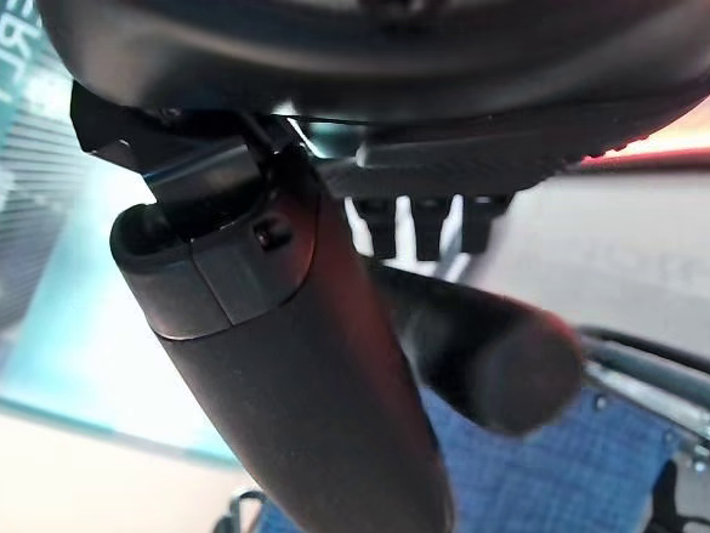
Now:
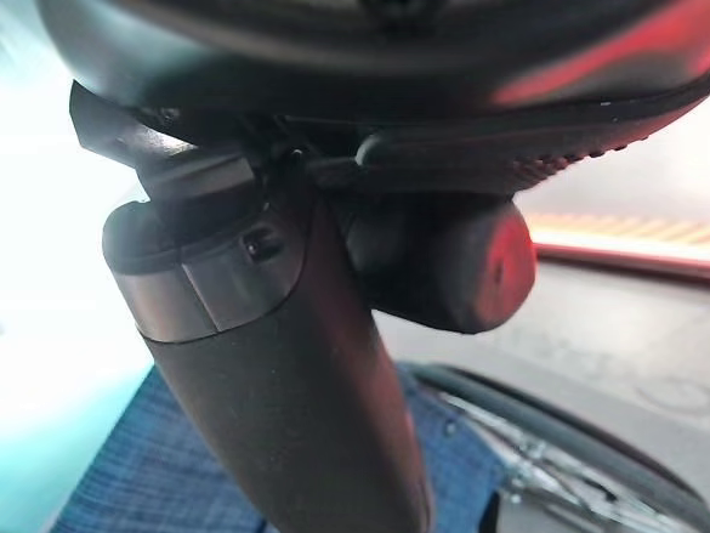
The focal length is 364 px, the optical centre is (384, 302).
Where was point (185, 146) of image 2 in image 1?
moved
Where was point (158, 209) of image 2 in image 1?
on the gripper
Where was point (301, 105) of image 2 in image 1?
on the gripper
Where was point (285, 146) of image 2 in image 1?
on the gripper
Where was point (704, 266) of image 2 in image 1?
out of view
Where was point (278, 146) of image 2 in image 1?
on the gripper
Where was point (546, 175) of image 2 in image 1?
on the gripper
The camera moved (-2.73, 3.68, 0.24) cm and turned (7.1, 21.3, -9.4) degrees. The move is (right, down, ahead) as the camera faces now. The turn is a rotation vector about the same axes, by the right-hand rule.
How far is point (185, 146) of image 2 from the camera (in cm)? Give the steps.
Match in image 1: it moved, so can't triangulate
Depth ≈ 5.3 cm
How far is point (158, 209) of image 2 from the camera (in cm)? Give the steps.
Match in image 1: it moves with the camera, so can't triangulate
Depth ≈ 5.4 cm
